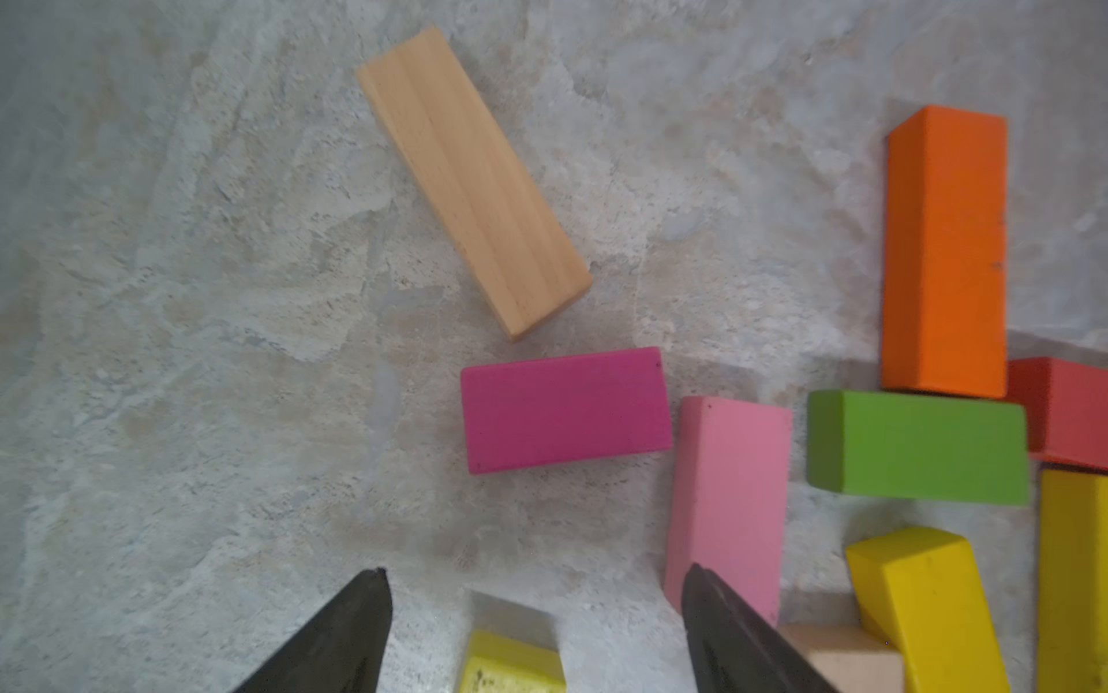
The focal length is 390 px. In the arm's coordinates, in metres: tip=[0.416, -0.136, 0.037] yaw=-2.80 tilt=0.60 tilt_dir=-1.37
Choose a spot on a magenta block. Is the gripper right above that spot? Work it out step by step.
Magenta block: at (566, 410)
Where the gripper would land: (532, 552)
Error right in the image ~ 0.009 m
Error up in the image ~ 0.039 m
Image right, in the arm's axes = (cos(yaw), sin(yaw)) = (cos(-2.80), sin(-2.80)) = (-0.942, -0.335)
Image up, in the arm's axes = (-sin(yaw), cos(yaw)) = (0.335, -0.942)
Move = error right * image right + error up * image up = 0.009 * (-0.942, -0.335) + 0.039 * (0.335, -0.942) = (0.005, -0.040) m
New position = tip + move = (0.416, -0.136) + (0.005, -0.040) = (0.421, -0.176) m
Distance to move = sqrt(0.005**2 + (-0.040)**2) = 0.040 m
Lined up (within 0.02 m)? 0.040 >= 0.02, so no
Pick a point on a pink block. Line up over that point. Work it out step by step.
Pink block: at (727, 498)
Where the gripper would land: (532, 552)
Error right in the image ~ 0.054 m
Error up in the image ~ 0.017 m
Image right, in the arm's axes = (cos(yaw), sin(yaw)) = (cos(-2.80), sin(-2.80)) = (-0.942, -0.335)
Image up, in the arm's axes = (-sin(yaw), cos(yaw)) = (0.335, -0.942)
Move = error right * image right + error up * image up = 0.054 * (-0.942, -0.335) + 0.017 * (0.335, -0.942) = (-0.045, -0.034) m
New position = tip + move = (0.416, -0.136) + (-0.045, -0.034) = (0.371, -0.170) m
Distance to move = sqrt((-0.045)**2 + (-0.034)**2) = 0.056 m
Lined up already (within 0.02 m)? 0.056 >= 0.02, so no
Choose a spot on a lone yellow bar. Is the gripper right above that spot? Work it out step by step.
Lone yellow bar: at (509, 660)
Where the gripper would land: (532, 552)
Error right in the image ~ -0.006 m
Error up in the image ~ -0.024 m
Image right, in the arm's axes = (cos(yaw), sin(yaw)) = (cos(-2.80), sin(-2.80)) = (-0.942, -0.335)
Image up, in the arm's axes = (-sin(yaw), cos(yaw)) = (0.335, -0.942)
Move = error right * image right + error up * image up = -0.006 * (-0.942, -0.335) + (-0.024) * (0.335, -0.942) = (-0.002, 0.025) m
New position = tip + move = (0.416, -0.136) + (-0.002, 0.025) = (0.414, -0.111) m
Distance to move = sqrt((-0.002)**2 + 0.025**2) = 0.025 m
Lined up (within 0.02 m)? 0.025 >= 0.02, so no
